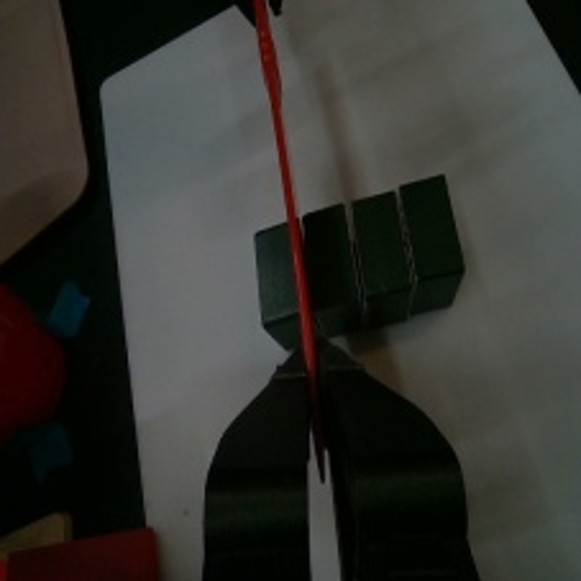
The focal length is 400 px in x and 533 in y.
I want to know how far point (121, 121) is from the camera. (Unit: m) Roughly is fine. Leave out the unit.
0.27

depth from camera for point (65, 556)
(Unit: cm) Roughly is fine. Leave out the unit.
14

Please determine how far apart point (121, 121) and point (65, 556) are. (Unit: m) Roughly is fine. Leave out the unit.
0.21

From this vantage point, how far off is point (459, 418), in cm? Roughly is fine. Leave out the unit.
16

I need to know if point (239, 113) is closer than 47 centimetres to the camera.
Yes

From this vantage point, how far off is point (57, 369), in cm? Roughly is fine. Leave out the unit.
22

